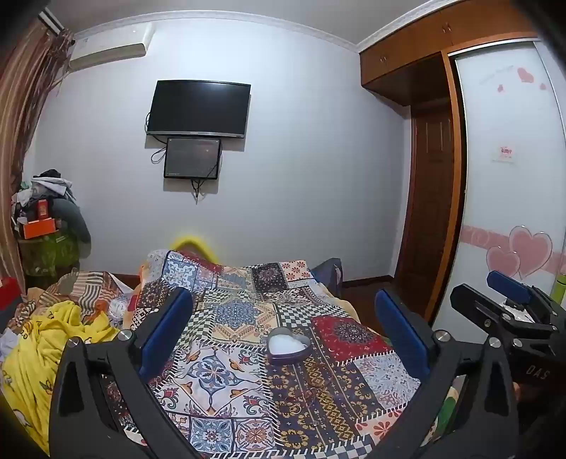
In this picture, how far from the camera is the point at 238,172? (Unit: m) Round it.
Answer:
About 1.6 m
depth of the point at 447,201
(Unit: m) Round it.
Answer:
About 1.6 m
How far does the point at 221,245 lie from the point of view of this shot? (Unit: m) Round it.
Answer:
About 1.6 m
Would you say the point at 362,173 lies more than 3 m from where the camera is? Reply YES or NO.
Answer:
NO
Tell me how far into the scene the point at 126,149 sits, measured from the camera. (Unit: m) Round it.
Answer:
About 1.2 m
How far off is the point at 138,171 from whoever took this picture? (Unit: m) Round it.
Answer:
About 1.3 m
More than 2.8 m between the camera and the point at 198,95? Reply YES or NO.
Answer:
NO
